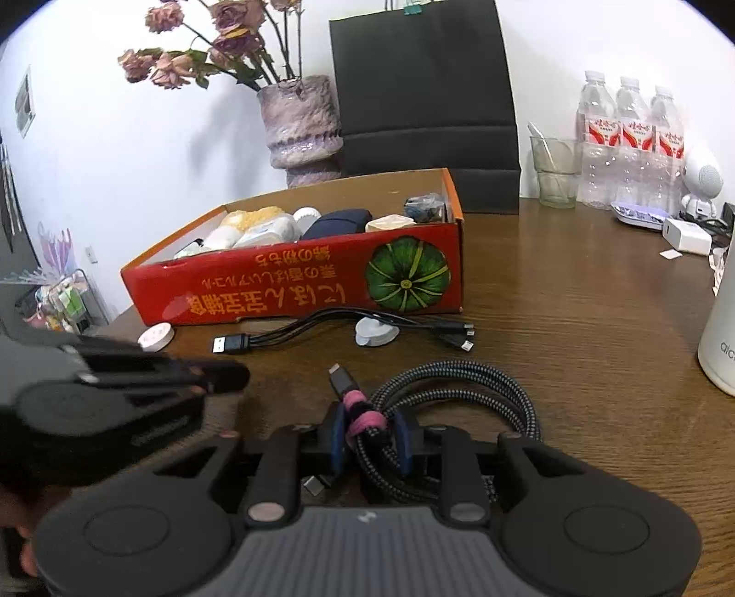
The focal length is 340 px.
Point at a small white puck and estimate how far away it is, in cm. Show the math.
Location: (375, 332)
Edges: (355, 332), (399, 332)
Span in pixels = 399 - 355 = 44 px
Actual span ≈ 3.1 cm
Distance = focal length × actual span / span in pixels = 340 × 3.1 / 44 = 24.0 cm
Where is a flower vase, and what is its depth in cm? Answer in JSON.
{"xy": [301, 129], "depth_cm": 45.3}
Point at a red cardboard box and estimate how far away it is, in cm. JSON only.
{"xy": [294, 294], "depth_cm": 25.6}
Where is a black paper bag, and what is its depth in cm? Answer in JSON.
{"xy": [423, 101], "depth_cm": 38.6}
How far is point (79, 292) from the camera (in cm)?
118.7
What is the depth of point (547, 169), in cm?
42.4
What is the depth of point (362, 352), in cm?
22.9
